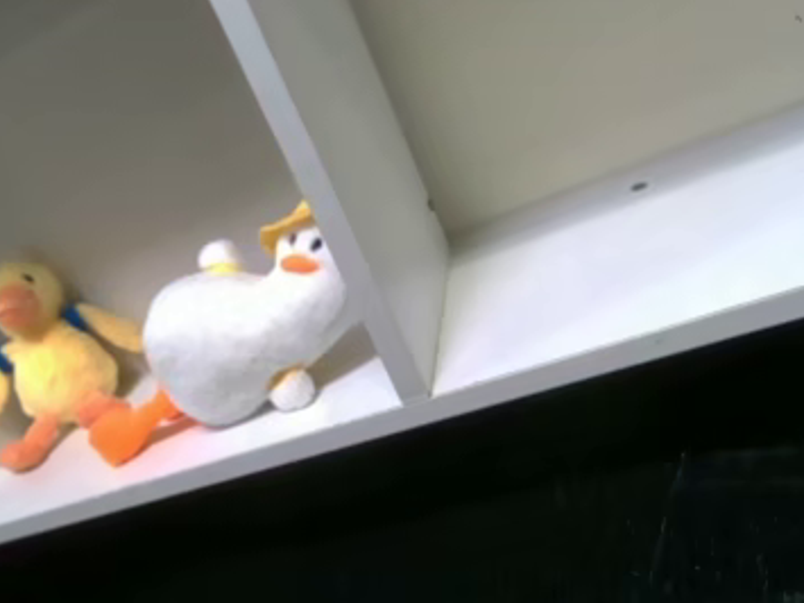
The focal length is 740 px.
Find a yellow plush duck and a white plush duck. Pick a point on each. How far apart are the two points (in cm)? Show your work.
Yellow plush duck: pixel (57, 366), depth ~ 45.6 cm
White plush duck: pixel (245, 327), depth ~ 34.0 cm
Gap in the image plane ~ 12.9 cm
Depth gap = 45.6 - 34.0 = 11.6 cm
Distance = sqrt(gap in the image plane**2 + depth gap**2) = sqrt(12.9**2 + 11.6**2) = 17.3 cm
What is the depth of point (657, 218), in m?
0.359
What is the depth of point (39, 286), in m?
0.460
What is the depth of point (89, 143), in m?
0.444
